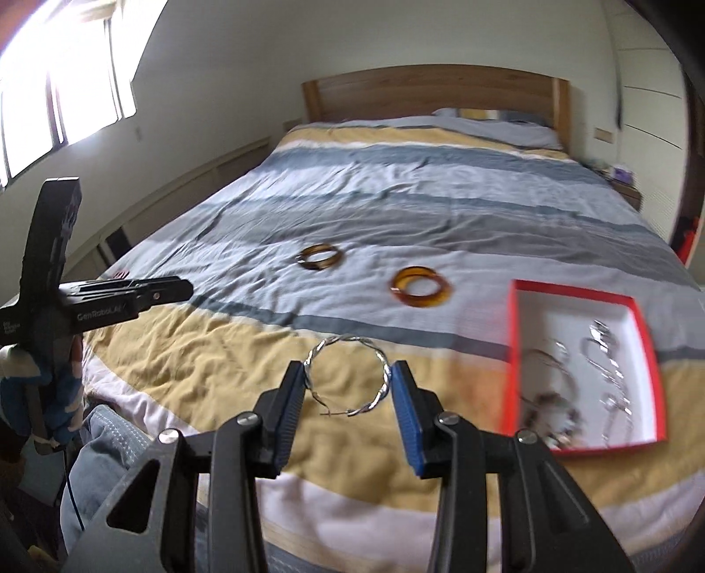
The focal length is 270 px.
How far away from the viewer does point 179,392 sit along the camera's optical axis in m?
0.278

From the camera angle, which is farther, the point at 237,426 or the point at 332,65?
the point at 332,65

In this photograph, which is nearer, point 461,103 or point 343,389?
point 343,389

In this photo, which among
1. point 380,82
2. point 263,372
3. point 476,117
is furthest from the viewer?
point 380,82

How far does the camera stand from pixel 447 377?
25.0 cm

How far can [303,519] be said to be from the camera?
0.165 meters

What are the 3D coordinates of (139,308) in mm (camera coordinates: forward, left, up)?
(145, 142, -8)

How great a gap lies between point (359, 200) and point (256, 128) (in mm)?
1793

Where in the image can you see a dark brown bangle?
(320,257)

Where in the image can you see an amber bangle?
[421, 287]

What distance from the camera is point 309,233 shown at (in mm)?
528

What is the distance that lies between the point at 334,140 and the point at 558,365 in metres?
1.455

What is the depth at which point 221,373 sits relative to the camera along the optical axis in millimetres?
289

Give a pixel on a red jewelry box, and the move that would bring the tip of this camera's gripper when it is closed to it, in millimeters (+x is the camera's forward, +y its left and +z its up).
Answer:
[515, 353], offset (94, -161, -18)

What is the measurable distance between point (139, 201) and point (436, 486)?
1.684 meters

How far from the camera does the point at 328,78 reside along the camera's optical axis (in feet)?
4.764

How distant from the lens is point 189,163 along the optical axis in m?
1.350

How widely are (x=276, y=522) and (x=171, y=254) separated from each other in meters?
0.651

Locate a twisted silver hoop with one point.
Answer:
(350, 379)

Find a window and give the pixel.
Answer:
[57, 97]

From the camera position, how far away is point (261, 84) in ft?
5.300

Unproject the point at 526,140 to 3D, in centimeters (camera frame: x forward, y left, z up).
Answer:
(103.8, -95.6, 84.0)
